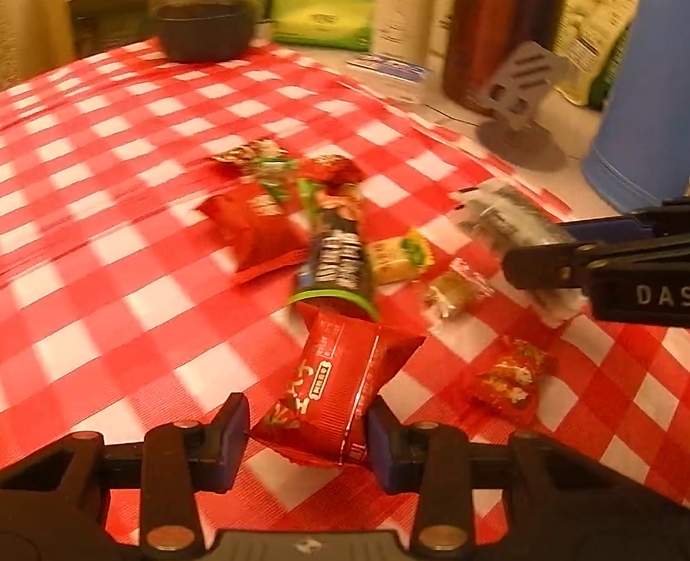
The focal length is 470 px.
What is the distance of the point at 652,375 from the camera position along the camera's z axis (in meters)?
0.220

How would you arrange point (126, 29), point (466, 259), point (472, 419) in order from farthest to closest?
point (126, 29) > point (466, 259) > point (472, 419)

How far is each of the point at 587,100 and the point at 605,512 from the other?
1.870 ft

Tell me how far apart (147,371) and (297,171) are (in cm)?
16.4

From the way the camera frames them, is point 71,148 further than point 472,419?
Yes

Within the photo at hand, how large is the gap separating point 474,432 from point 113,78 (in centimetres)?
48.8

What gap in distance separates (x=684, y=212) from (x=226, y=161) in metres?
0.277

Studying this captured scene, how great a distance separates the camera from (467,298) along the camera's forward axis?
9.48 inches

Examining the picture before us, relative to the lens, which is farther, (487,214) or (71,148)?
(71,148)

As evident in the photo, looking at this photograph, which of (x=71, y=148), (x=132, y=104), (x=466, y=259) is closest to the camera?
(x=466, y=259)

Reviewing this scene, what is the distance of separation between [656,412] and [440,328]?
13.4 cm

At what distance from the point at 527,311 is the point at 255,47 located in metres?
0.455

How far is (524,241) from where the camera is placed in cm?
20.7

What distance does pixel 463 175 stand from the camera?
33.5cm

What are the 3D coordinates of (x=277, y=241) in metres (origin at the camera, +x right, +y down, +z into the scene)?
(-0.036, -0.021, 0.244)

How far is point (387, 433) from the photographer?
109 mm

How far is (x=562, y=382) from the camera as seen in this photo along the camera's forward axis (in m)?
0.212

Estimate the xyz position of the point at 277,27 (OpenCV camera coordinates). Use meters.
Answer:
(-0.080, -0.321, 0.523)

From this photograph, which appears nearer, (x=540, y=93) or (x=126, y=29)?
(x=540, y=93)

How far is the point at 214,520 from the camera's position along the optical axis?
153 millimetres

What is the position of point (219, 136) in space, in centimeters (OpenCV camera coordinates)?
(-9.7, -11.4, 34.2)

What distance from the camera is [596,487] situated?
0.072 metres

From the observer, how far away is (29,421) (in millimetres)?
167
